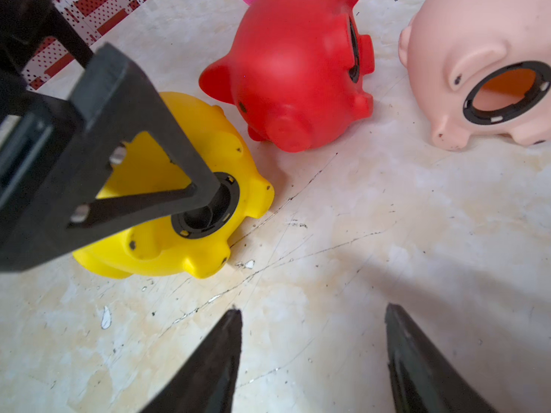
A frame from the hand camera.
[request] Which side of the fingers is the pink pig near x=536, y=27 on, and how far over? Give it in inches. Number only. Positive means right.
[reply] 4.4
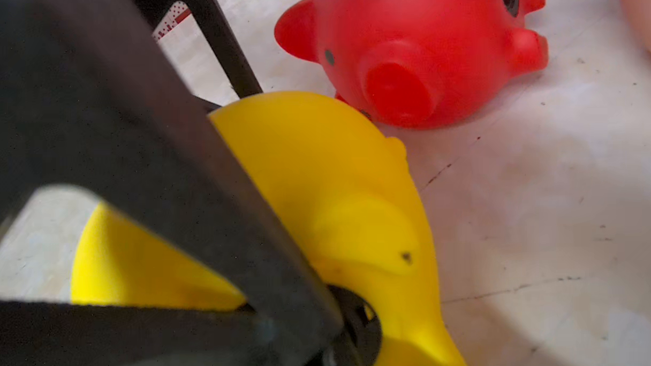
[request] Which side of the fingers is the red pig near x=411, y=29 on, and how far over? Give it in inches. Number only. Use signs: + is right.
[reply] 1.7
